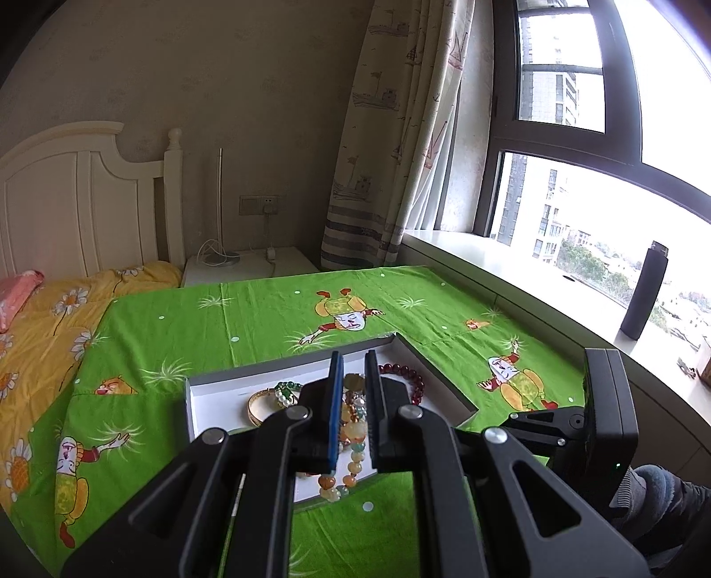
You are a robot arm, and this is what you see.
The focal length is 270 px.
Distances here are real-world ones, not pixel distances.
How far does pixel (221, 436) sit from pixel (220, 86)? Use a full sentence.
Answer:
distance from pixel (220, 86) to pixel (221, 436) is roughly 125.0 cm
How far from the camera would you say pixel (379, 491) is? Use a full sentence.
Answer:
The range from the camera to pixel (379, 491) is 20.4 cm.
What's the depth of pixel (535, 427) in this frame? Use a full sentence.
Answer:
In camera coordinates, pixel (535, 427) has a depth of 16.8 cm.
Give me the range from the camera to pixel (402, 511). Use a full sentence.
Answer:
Measured from the camera, pixel (402, 511) is 18.4 cm away.
